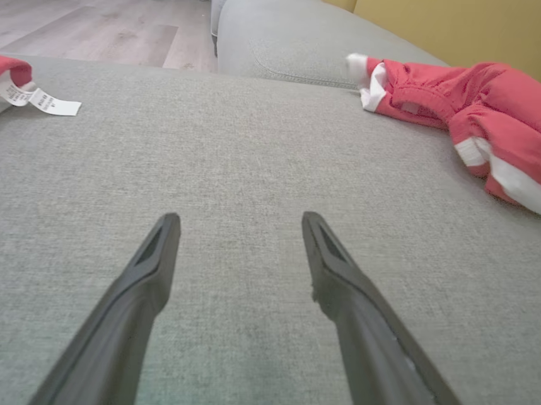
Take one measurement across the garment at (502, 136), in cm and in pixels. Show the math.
True size: about 8.8 cm
Edge pixels: (477, 175), (538, 83)
Size in pixels = sqrt((538 - 477)^2 + (175 - 83)^2) = 110 px
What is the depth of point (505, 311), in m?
0.155
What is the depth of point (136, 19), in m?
2.114
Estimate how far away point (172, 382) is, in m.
0.115
